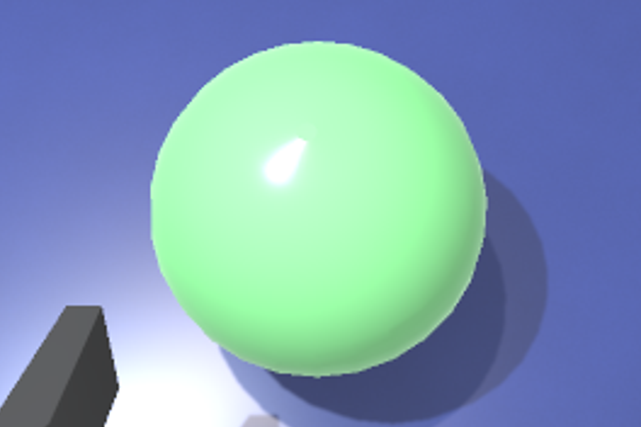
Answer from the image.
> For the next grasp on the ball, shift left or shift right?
left
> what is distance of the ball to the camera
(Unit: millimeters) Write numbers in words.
one hundred twenty-eight millimetres
